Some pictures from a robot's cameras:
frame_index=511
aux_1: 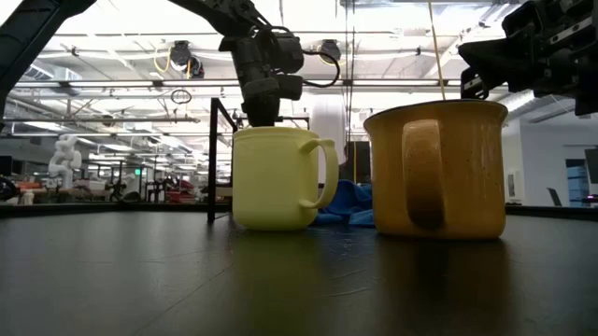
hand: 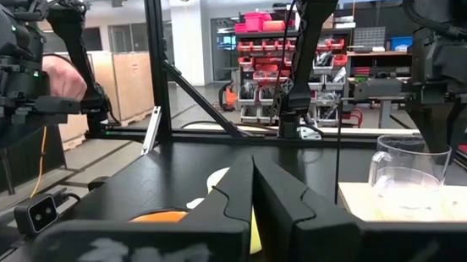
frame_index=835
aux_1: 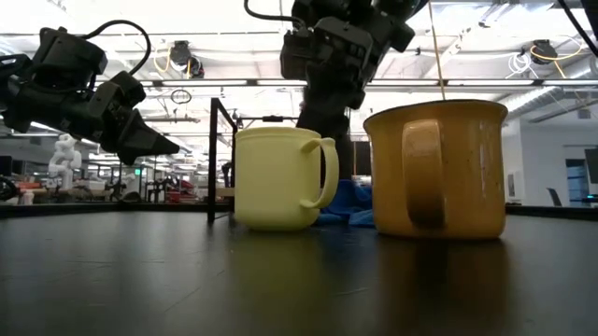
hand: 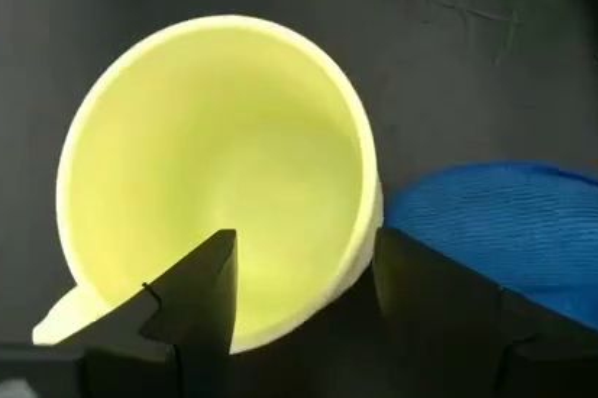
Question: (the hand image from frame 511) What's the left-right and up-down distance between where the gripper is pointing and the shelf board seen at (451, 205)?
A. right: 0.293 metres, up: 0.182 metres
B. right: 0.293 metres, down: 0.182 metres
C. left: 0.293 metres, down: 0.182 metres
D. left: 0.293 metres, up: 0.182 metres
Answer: B

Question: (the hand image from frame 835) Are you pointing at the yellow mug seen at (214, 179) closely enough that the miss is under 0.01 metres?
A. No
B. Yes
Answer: A

